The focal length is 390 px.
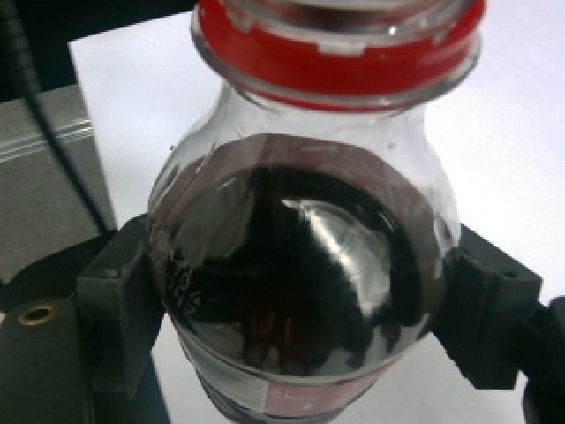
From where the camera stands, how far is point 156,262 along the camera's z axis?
7.6cm

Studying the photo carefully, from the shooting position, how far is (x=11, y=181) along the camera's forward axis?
39.78 inches

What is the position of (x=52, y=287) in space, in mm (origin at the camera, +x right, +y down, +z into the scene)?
(-192, 63, 304)

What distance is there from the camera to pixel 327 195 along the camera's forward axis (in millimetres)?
67

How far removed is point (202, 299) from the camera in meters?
0.07

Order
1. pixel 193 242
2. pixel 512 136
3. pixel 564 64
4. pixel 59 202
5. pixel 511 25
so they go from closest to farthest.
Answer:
pixel 193 242 → pixel 512 136 → pixel 564 64 → pixel 511 25 → pixel 59 202

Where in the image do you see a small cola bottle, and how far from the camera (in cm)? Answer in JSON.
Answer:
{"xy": [299, 265], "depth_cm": 6.7}

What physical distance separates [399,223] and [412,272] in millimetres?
10

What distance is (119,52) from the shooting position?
36.7 cm

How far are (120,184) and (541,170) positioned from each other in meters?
0.29

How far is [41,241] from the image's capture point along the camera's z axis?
0.91m

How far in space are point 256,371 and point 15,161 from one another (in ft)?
4.13

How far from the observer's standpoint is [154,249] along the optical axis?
77mm

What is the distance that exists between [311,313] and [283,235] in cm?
1.5

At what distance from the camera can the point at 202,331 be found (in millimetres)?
72

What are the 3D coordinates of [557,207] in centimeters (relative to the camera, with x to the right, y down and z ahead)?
(17.5, -0.3, 25.8)

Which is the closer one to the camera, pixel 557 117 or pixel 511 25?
pixel 557 117

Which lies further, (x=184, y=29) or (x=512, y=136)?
(x=184, y=29)
